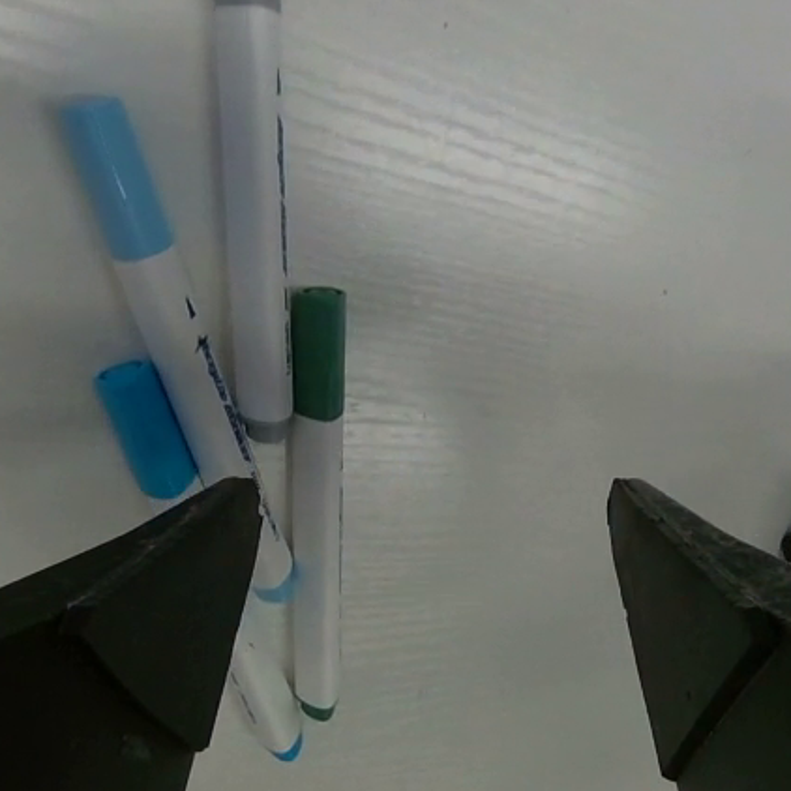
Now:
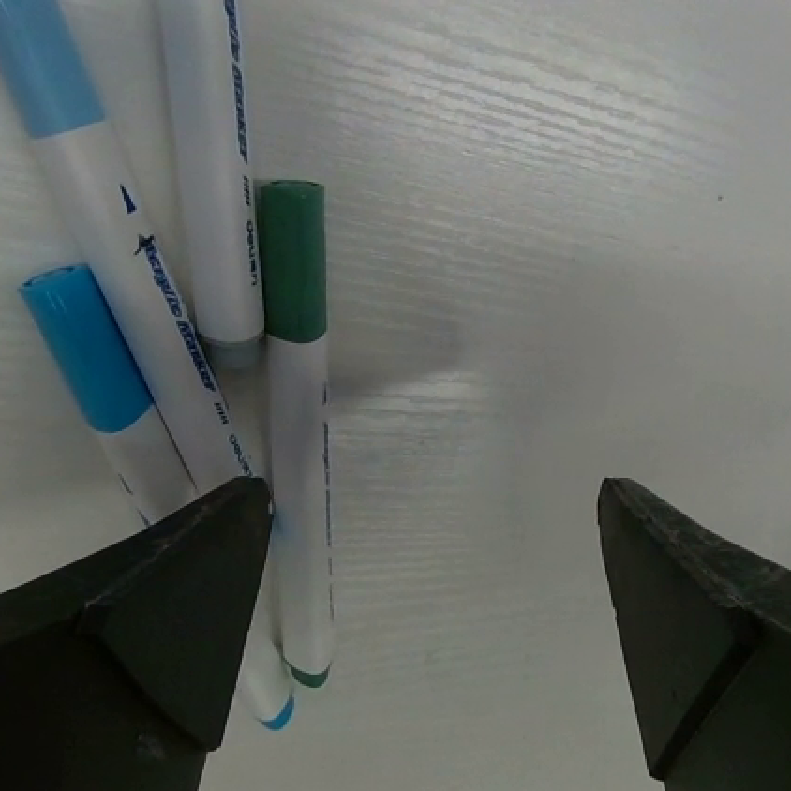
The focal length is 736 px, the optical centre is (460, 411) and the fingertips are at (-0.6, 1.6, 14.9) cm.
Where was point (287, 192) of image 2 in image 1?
[316, 297]
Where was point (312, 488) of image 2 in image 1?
[327, 542]
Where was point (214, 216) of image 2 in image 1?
[259, 320]
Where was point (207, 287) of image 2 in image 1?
[249, 377]
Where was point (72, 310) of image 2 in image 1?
[136, 397]
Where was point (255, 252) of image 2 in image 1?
[289, 347]
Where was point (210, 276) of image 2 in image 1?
[252, 368]
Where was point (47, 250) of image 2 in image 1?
[117, 348]
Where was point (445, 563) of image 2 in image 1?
[437, 606]
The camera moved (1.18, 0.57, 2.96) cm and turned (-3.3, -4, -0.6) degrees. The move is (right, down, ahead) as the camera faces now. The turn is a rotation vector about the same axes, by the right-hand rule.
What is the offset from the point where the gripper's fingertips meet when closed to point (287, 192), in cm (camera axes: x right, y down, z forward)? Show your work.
Match in image 1: (316, 297)
Lens distortion: small
Corrected for the turn = (316, 297) rotated by (3.3, 4, 0.6) degrees = (369, 253)
Disparity in x = 369 - 287 = 82 px
Pixels from centre = 369 - 460 = -91 px
Depth = (focal length * move right - pixels from centre * move ahead) / disparity = (736 * 1.18 - (-91) * 2.96) / 82 = (868.48 - (-269.36)) / 82 = 1137.84 / 82 = 13.9 cm
Right of the camera = (x - centre x) * depth / focal length = (287 - 460) * 13.9 / 736 = -3.3 cm
Down from the camera = (y - centre y) * depth / focal length = (192 - 411) * 13.9 / 736 = -4.1 cm
From the fingertips = (right, down, depth) - fingertips = (-3.3, -4.1, 13.9) - (-0.6, 1.6, 14.9) = (-2.7, -5.7, -1.0) cm
Between the fingers? no
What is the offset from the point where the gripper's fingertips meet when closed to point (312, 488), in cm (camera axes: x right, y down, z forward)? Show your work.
Match in image 1: (327, 542)
Lens distortion: small
Corrected for the turn = (327, 542) rotated by (3.3, 4, 0.6) degrees = (379, 496)
Disparity in x = 379 - 312 = 67 px
Pixels from centre = 379 - 460 = -81 px
Depth = (focal length * move right - pixels from centre * move ahead) / disparity = (736 * 1.18 - (-81) * 2.96) / 67 = (868.48 - (-239.76)) / 67 = 1108.24 / 67 = 16.5 cm
Right of the camera = (x - centre x) * depth / focal length = (312 - 460) * 16.5 / 736 = -3.3 cm
Down from the camera = (y - centre y) * depth / focal length = (488 - 411) * 16.5 / 736 = 1.7 cm
From the fingertips = (right, down, depth) - fingertips = (-3.3, 1.7, 16.5) - (-0.6, 1.6, 14.9) = (-2.7, 0.1, 1.6) cm
Between the fingers? maybe
